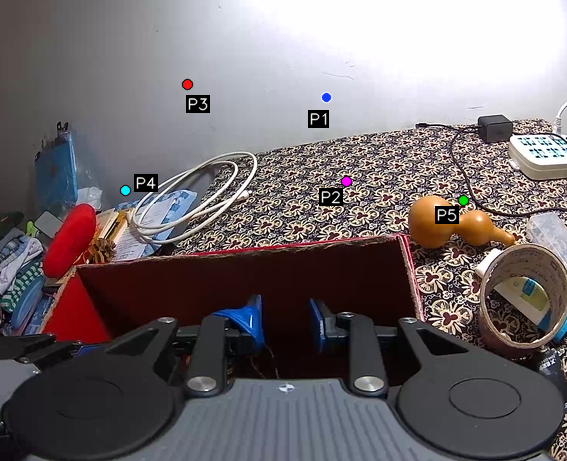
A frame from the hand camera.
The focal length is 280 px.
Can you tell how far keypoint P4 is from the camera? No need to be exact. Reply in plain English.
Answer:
In camera coordinates, keypoint P4 has a depth of 71 cm.
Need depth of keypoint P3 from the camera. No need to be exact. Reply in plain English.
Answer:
Looking through the camera, keypoint P3 is about 51 cm away.
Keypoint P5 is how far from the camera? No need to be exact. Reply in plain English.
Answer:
From the viewpoint of this photo, keypoint P5 is 32 cm away.
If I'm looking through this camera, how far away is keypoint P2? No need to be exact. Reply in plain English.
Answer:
The estimated depth of keypoint P2 from the camera is 43 cm.
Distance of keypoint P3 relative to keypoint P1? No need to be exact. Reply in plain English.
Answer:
The distance from keypoint P1 to keypoint P3 is 28 cm.
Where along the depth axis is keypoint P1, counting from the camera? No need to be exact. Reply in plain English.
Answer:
From the lens, keypoint P1 is about 50 cm away.
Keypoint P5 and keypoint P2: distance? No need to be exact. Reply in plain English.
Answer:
The estimated distance from keypoint P2 to keypoint P5 is 18 cm.
